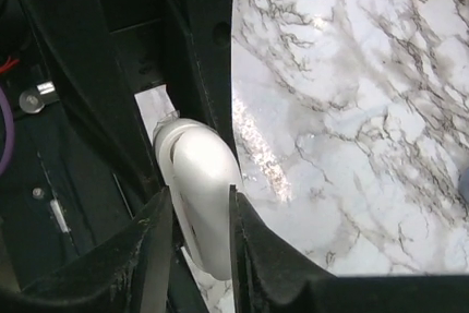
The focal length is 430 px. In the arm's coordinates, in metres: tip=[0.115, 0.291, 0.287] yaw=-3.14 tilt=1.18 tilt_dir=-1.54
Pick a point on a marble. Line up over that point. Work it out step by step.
Marble: at (394, 65)
Where the gripper would land: (200, 204)
Offset right in the picture ~ 0.174 m
Offset up in the picture ~ 0.188 m
Picture right, in the arm's axes = (cos(yaw), sin(yaw)) = (cos(-3.14), sin(-3.14)) = (-1.000, -0.002)
Picture up, in the arm's axes = (-sin(yaw), cos(yaw)) = (0.002, -1.000)
Move = offset right * picture right + offset up * picture up = 0.174 * (-1.000, -0.002) + 0.188 * (0.002, -1.000) = (-0.174, -0.188) m
Target = tip + move = (0.115, 0.291) + (-0.174, -0.188) = (-0.059, 0.103) m
Distance to move = sqrt((-0.174)**2 + (-0.188)**2) = 0.256 m
Lined up to begin with (within 0.02 m)? 0.256 >= 0.02, so no
